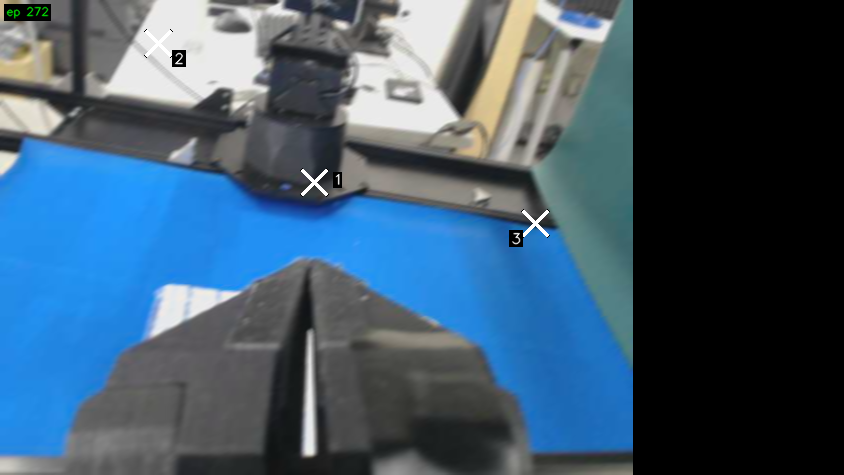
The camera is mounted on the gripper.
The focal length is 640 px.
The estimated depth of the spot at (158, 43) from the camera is 124 centimetres.
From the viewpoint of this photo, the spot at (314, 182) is 79 centimetres away.
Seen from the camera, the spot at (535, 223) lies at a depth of 84 centimetres.
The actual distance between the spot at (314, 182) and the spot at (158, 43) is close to 62 centimetres.
